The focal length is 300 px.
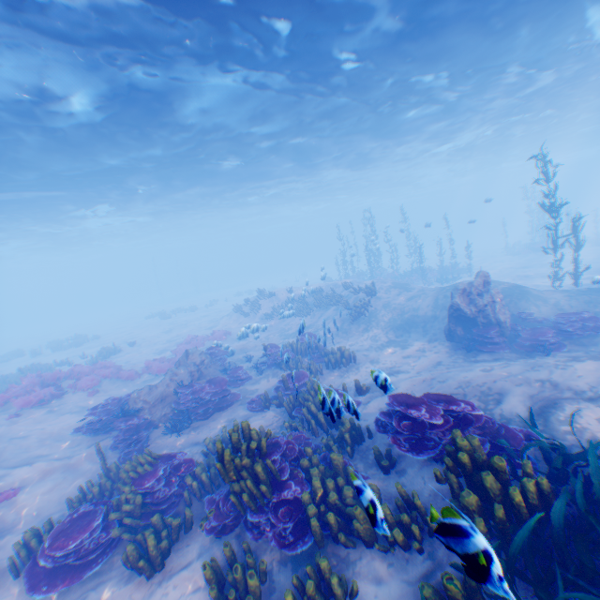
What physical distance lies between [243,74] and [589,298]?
17053 mm

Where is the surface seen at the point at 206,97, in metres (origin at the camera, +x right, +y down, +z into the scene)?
(-4.23, -9.21, 13.61)

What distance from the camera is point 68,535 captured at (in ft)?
19.6

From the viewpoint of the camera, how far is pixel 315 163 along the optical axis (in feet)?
91.9

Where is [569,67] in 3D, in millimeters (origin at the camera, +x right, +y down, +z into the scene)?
(16031, -13801, 17844)

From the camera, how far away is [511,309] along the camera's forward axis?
1309cm

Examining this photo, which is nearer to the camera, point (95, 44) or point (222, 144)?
point (95, 44)

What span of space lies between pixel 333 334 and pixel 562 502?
14.1 meters

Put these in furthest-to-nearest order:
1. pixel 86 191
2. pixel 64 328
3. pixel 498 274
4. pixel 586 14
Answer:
1. pixel 64 328
2. pixel 498 274
3. pixel 86 191
4. pixel 586 14

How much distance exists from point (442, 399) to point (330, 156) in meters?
25.6

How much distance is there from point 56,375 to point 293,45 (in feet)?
59.2

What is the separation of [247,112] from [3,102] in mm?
9812

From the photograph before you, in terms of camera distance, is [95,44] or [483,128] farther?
[483,128]

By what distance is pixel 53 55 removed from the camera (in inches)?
379

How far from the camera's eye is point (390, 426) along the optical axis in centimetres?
582

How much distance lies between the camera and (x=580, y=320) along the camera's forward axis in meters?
11.0

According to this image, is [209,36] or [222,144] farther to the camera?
[222,144]

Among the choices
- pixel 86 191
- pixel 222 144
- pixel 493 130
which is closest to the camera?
pixel 222 144

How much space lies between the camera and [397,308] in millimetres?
17000

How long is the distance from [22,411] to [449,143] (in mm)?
37828

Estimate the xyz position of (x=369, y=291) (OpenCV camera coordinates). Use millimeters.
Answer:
(4467, -570, 19188)

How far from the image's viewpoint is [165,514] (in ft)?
21.7

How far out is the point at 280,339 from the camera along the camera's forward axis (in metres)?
18.7
